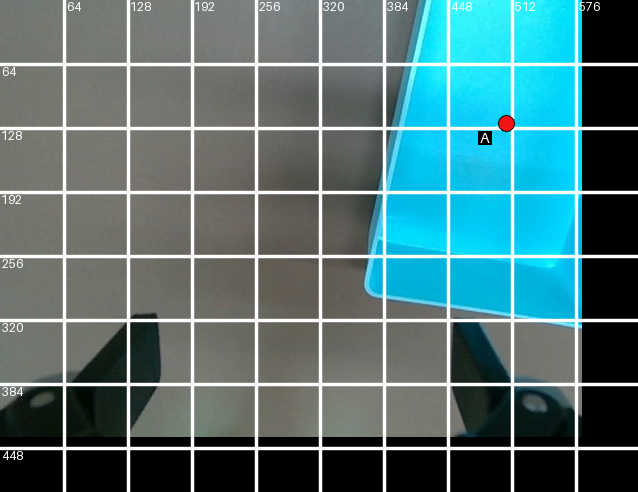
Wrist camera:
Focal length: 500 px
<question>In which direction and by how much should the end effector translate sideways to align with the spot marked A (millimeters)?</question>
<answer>184 right</answer>
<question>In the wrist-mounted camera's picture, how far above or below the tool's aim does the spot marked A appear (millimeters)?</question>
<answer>45 up</answer>
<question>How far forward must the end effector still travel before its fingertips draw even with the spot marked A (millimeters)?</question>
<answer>360</answer>
